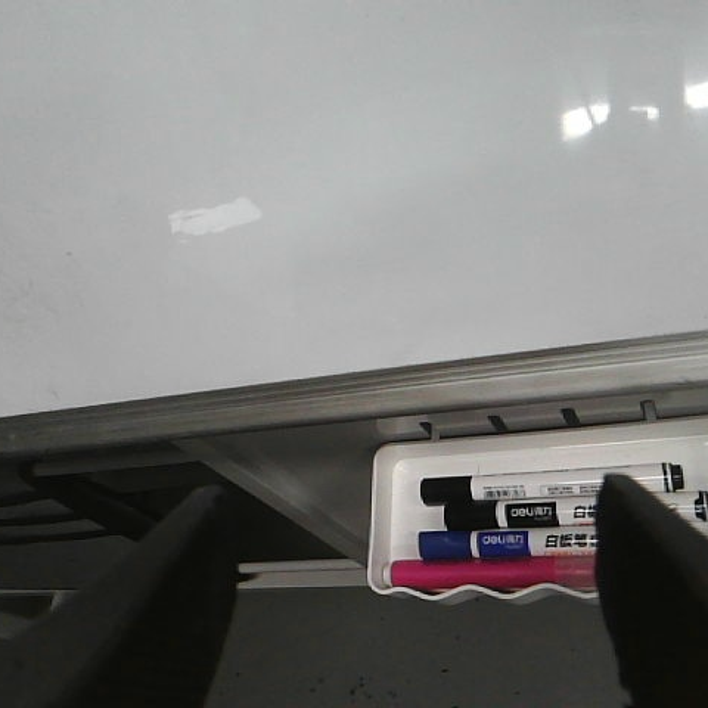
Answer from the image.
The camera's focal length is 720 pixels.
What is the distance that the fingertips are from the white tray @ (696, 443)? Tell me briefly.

The white tray @ (696, 443) sits 11.9 in from the gripper's fingertips.

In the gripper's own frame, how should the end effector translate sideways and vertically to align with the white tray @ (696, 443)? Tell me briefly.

Move 6.0 in right and 4.5 in down.

